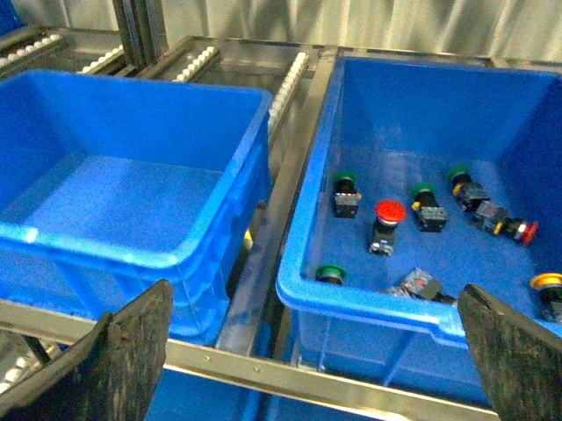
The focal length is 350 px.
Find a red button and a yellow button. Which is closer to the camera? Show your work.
Red button: at (391, 211), depth ~ 48.4 cm
Yellow button: at (546, 280), depth ~ 42.3 cm
Compare the depths: 42.3 < 48.4
Closer: yellow button
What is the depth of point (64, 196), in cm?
57.6
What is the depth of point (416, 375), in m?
0.327
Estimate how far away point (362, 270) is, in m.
0.466
